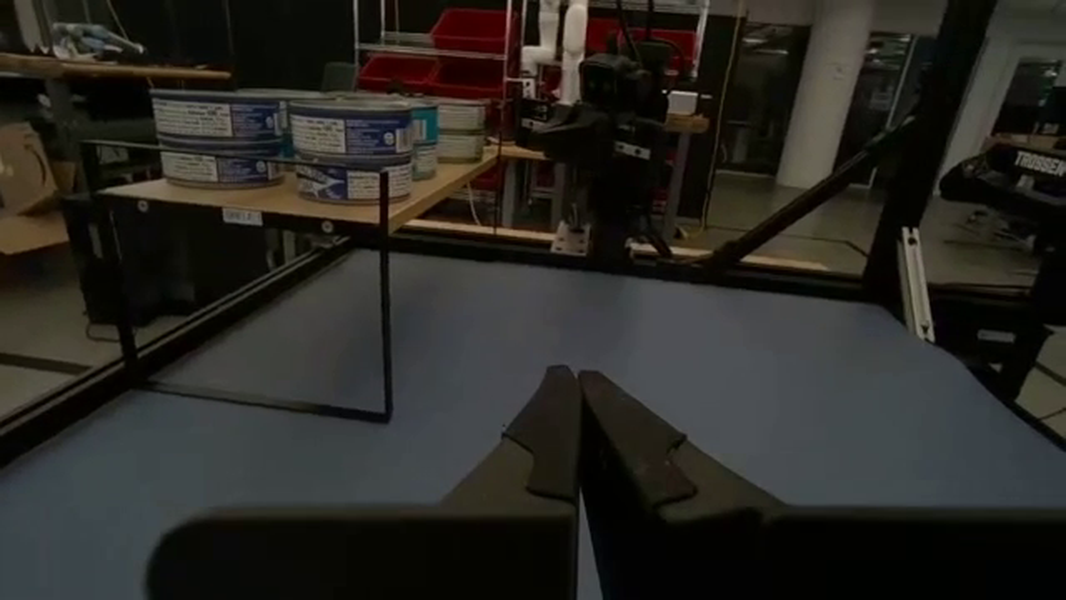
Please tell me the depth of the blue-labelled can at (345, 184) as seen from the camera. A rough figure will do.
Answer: 0.37 m
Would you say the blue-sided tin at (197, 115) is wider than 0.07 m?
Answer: No
